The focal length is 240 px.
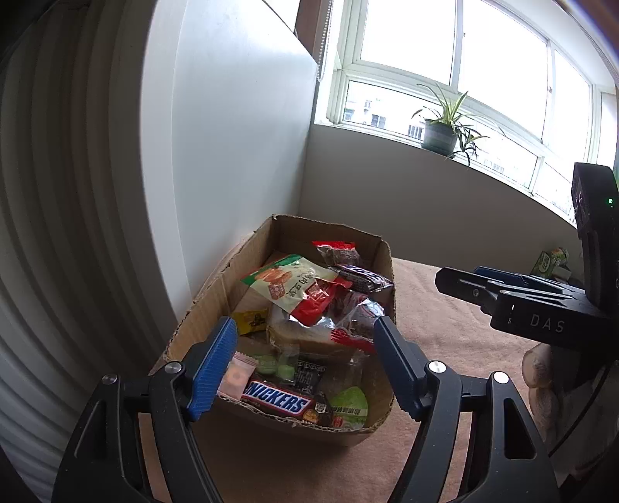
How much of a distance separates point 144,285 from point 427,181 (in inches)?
31.21

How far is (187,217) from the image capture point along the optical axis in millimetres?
208

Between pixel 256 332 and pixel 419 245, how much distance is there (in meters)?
0.740

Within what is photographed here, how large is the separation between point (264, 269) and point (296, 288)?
5.7cm

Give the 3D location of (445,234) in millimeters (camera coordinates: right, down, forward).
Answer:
(512, -83, 756)

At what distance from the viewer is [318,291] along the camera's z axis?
0.727ft

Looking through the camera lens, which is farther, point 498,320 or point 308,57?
point 308,57

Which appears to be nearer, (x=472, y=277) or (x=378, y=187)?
(x=472, y=277)

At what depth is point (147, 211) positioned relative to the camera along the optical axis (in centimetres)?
14.2

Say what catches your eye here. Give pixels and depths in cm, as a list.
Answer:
- potted spider plant (441, 131): 64.1 cm
- shallow brown cardboard box (217, 306): 22.1 cm

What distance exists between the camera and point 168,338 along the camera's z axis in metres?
0.233

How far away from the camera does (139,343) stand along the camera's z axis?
10.69 inches

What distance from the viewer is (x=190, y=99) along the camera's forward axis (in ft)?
0.505

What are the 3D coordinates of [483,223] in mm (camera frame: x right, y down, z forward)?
(665, -127, 697)

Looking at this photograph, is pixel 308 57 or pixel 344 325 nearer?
pixel 344 325

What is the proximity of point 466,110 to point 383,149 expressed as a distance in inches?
40.86

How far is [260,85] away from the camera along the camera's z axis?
0.272 m

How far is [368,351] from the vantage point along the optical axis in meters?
0.176
